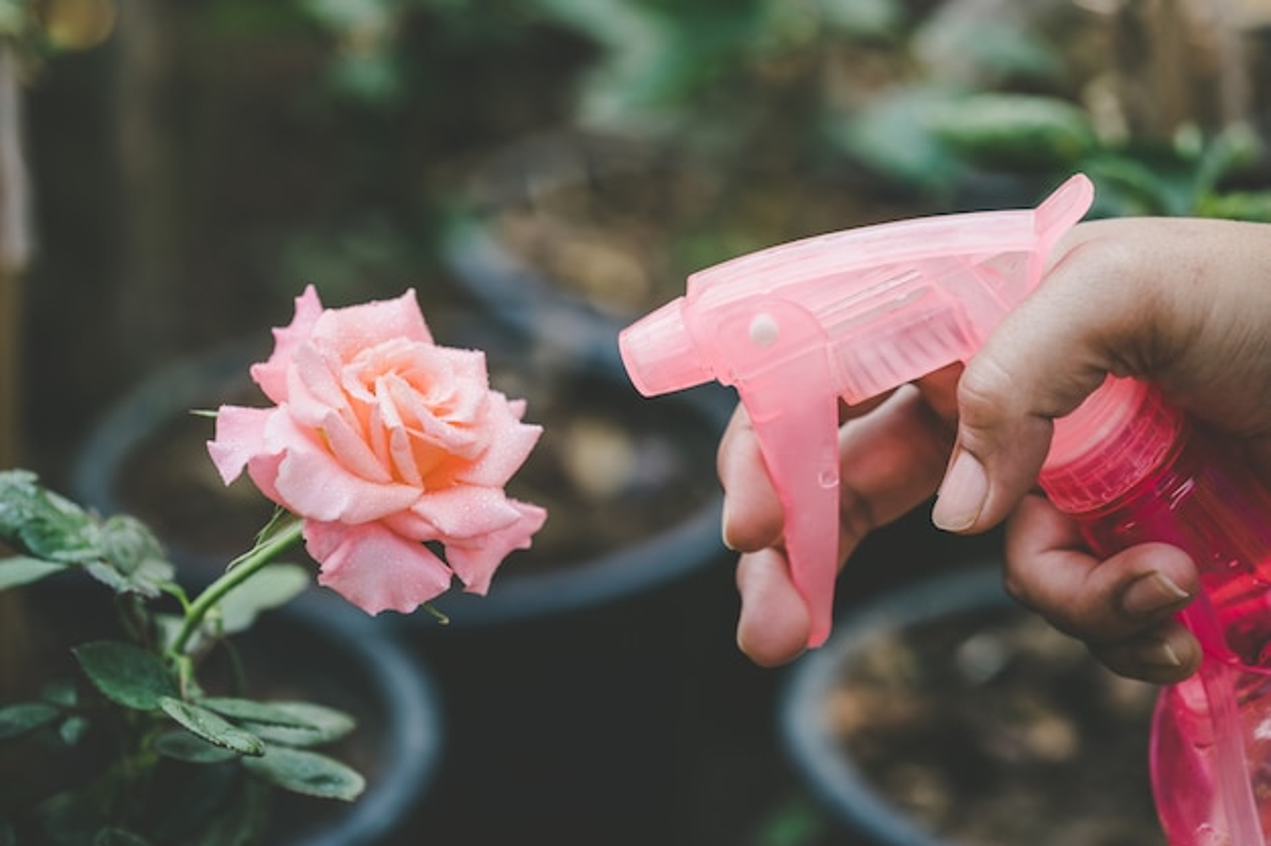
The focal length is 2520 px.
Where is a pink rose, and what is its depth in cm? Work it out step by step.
Location: (382, 453)
Opposite edges: (277, 331), (492, 575)
Size in pixels = √((492 − 277)² + (575 − 331)²) = 325 px
Physical size ≈ 7.0 cm
Distance from the camera = focal length × physical size ÷ size in pixels = 2520 × 7.0 ÷ 325 = 54.3 cm
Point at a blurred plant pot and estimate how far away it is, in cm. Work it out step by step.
Location: (575, 471)
Opposite edges: (82, 453), (715, 489)
Size in pixels = √((715 − 82)² + (489 − 453)²) = 634 px
Physical size ≈ 28.3 cm
Distance from the camera = focal length × physical size ÷ size in pixels = 2520 × 28.3 ÷ 634 = 112.5 cm
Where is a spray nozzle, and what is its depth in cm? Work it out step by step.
Location: (843, 341)
Opposite edges: (648, 394), (1079, 175)
Size in pixels = √((1079 − 648)² + (394 − 175)²) = 483 px
Physical size ≈ 10.8 cm
Distance from the camera = focal length × physical size ÷ size in pixels = 2520 × 10.8 ÷ 483 = 56.3 cm
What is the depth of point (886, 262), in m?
0.560
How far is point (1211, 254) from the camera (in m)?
0.565
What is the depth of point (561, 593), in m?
1.005
